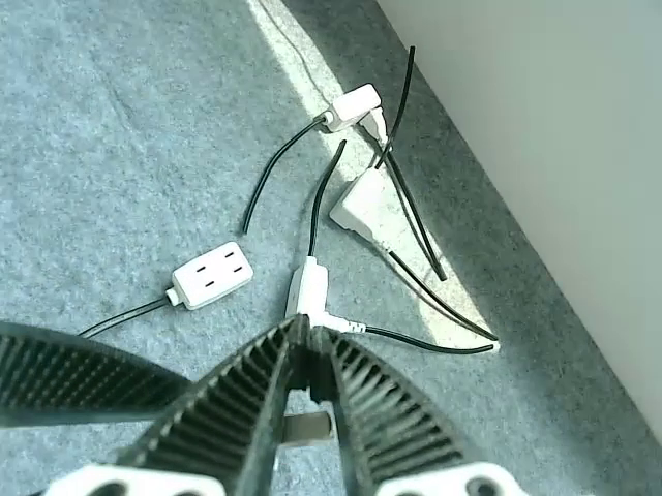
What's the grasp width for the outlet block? around 29 millimeters
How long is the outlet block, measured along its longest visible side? around 49 millimeters
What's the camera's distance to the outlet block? around 291 millimeters
